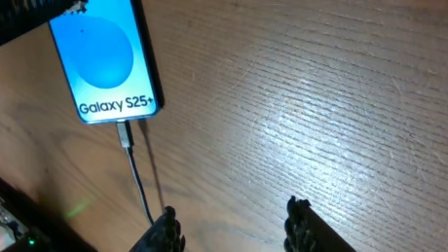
Distance from the claw tips to the phone is estimated at 199 mm.
